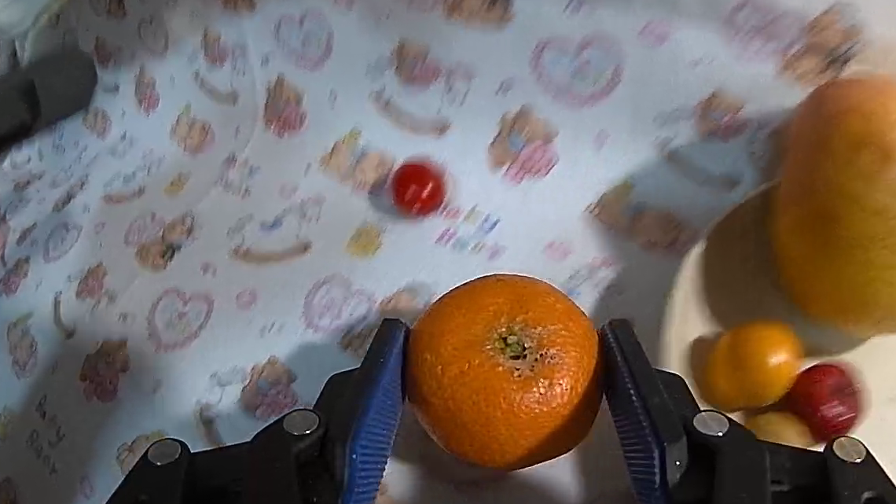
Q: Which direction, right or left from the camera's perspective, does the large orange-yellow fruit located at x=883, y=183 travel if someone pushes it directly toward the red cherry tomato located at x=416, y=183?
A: left
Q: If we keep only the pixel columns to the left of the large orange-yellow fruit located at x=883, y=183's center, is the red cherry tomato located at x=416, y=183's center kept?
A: yes
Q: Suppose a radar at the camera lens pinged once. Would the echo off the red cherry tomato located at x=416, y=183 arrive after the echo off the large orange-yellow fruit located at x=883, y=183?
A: yes
